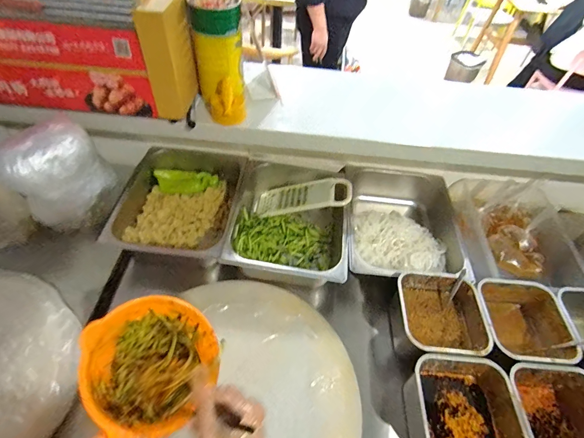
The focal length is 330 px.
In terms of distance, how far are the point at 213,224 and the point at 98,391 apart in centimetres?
43.3

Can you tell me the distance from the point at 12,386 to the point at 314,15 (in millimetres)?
1716

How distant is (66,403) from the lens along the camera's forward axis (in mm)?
548

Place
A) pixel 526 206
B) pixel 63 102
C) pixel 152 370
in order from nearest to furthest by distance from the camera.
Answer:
pixel 152 370
pixel 63 102
pixel 526 206

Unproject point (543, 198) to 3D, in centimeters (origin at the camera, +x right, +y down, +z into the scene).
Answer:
(66.4, -5.5, 88.0)

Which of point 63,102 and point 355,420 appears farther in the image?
point 63,102

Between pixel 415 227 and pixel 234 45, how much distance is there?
584mm

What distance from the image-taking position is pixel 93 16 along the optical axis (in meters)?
0.629

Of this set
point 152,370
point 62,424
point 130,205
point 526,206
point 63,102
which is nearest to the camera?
point 152,370

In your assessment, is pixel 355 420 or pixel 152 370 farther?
pixel 355 420

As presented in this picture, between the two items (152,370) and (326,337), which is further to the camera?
(326,337)

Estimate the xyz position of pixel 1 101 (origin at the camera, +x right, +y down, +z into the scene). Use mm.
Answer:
(-596, -241, 687)

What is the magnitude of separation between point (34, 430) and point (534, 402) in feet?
2.756

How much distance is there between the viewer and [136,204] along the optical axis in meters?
0.804

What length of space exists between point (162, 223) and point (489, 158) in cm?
78.4

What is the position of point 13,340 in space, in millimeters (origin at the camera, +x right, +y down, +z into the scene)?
(-464, 202, 558)

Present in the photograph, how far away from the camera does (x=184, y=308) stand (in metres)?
0.535

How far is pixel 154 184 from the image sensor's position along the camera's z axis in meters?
0.864

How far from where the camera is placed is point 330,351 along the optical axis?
2.157 ft

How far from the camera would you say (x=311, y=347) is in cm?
66.1

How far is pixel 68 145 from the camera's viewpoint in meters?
0.645

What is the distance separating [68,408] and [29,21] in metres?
0.661

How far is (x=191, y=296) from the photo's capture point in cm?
70.9
